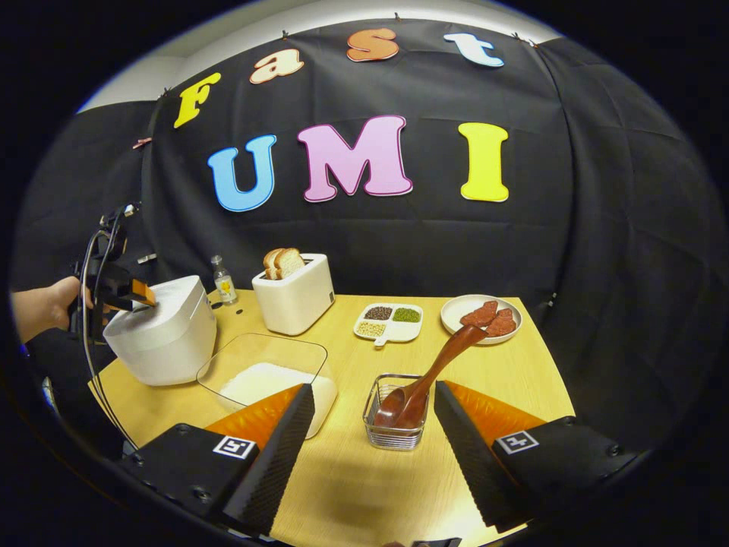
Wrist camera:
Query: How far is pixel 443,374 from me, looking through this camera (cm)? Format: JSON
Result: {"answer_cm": 38.2}
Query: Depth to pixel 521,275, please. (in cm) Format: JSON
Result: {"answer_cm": 73.0}
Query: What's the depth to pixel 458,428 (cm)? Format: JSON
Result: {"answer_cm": 8.9}
